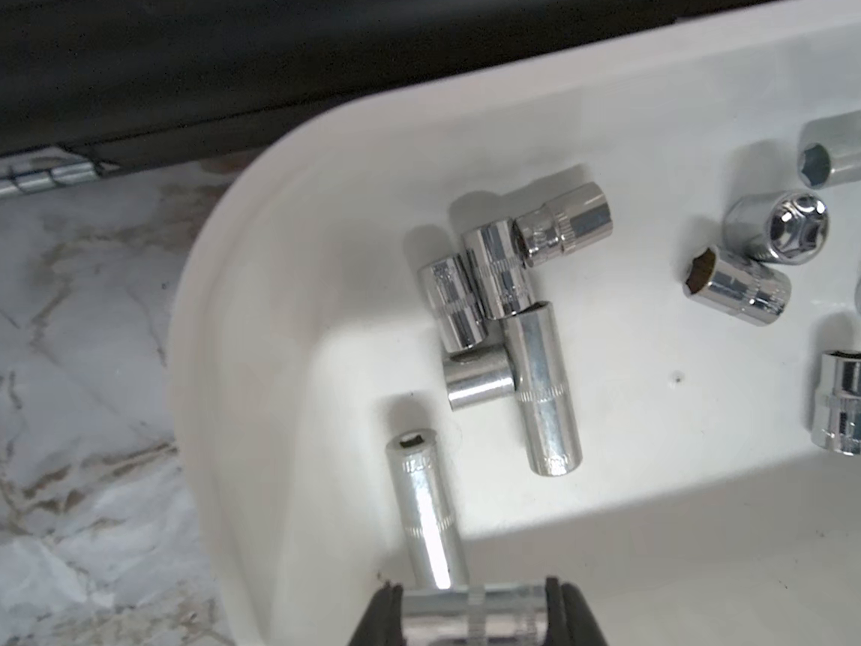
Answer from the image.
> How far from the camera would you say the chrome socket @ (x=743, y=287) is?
Around 5.8 in.
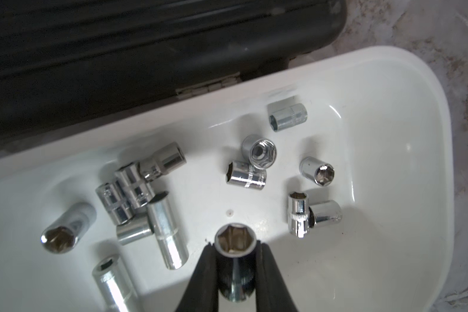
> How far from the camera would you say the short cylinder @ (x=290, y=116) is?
Around 5.5 in.
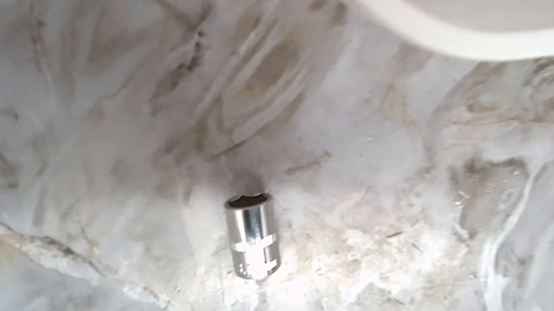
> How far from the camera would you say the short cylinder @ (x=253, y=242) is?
Around 5.7 in.
